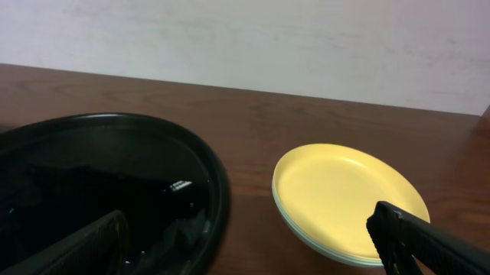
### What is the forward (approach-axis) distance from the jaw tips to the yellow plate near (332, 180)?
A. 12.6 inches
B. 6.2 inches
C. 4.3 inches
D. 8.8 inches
D

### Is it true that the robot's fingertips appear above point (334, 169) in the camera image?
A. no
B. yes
A

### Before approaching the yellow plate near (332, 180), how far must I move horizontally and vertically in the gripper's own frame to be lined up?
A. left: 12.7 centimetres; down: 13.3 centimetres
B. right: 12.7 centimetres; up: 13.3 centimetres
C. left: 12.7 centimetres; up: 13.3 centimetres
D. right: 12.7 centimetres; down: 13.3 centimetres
D

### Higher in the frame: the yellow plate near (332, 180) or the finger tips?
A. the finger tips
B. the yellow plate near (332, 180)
B

